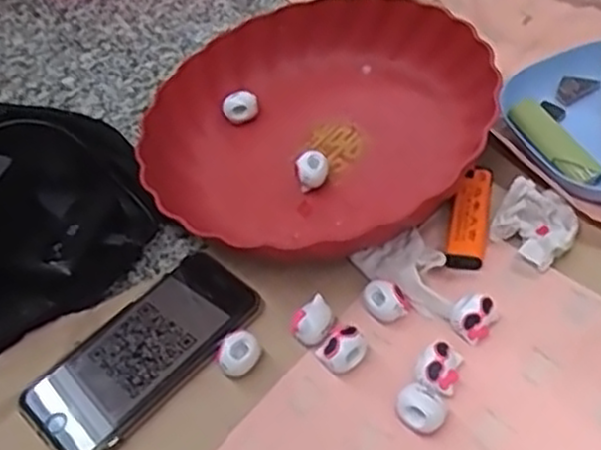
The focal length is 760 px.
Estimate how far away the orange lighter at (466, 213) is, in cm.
48.4
